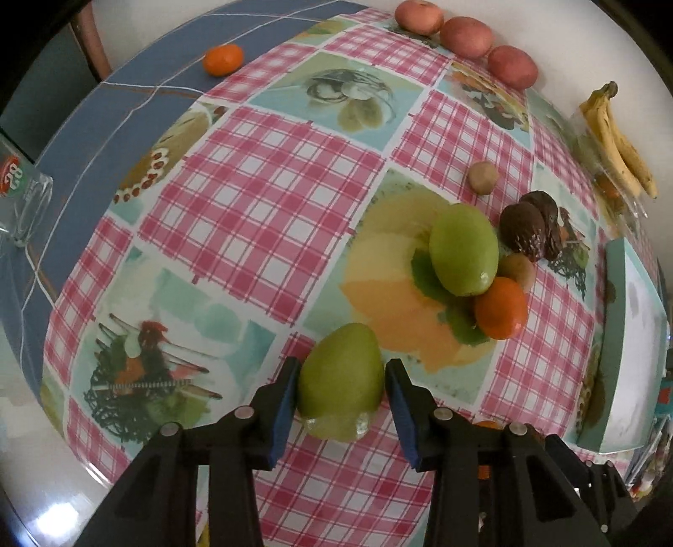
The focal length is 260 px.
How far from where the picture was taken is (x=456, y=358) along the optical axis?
0.14 m

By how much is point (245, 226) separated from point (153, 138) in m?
0.13

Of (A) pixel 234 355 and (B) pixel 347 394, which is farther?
(A) pixel 234 355

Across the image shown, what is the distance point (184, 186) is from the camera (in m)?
0.14

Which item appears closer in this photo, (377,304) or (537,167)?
(377,304)

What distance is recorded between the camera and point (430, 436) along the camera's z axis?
68mm

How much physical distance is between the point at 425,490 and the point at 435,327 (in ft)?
0.34

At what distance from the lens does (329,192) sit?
0.15 m

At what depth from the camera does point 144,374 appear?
11.2 centimetres

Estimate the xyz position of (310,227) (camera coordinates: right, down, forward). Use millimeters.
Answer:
(-17, -38, 140)

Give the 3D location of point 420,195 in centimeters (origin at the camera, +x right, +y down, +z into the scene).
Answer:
(5.2, -6.5, 15.4)

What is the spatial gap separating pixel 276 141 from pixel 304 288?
0.10 meters

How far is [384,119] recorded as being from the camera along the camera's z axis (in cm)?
16.3

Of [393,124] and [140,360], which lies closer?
[140,360]

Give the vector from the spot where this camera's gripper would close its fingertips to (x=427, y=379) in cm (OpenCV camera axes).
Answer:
(4.9, 1.2, 0.3)

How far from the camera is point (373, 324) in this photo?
13.6cm

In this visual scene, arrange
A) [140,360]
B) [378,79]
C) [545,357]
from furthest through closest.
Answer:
[378,79] → [545,357] → [140,360]

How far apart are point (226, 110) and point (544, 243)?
9.98 inches

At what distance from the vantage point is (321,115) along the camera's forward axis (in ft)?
0.52

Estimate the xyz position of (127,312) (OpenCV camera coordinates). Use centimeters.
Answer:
(-12.8, 1.0, 11.6)

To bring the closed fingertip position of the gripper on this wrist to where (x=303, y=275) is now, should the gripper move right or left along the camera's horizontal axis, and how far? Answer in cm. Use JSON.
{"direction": "left", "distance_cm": 2.0}

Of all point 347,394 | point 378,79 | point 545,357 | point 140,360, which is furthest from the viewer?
point 378,79

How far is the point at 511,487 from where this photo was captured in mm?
43

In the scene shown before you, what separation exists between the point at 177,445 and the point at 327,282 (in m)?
0.10

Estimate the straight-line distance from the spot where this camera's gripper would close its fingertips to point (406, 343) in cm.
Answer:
3.7

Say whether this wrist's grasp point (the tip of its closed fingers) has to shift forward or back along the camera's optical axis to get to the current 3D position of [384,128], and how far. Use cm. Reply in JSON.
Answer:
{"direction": "forward", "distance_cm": 3.1}

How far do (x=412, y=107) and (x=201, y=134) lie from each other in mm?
171
